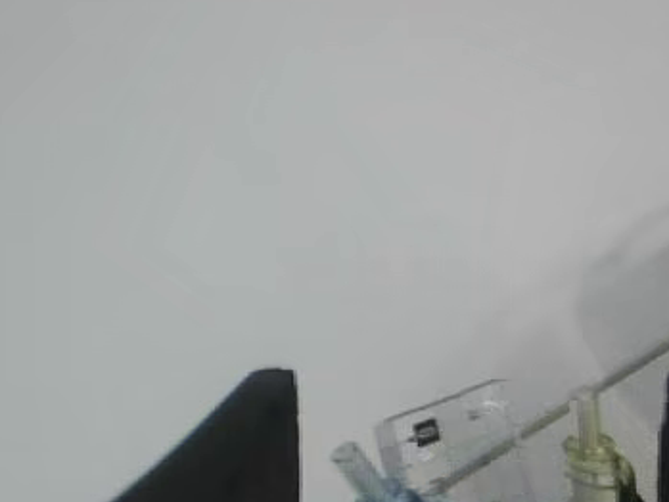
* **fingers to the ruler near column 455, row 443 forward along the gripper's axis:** 6 centimetres
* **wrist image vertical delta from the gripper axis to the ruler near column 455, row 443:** 4 centimetres down
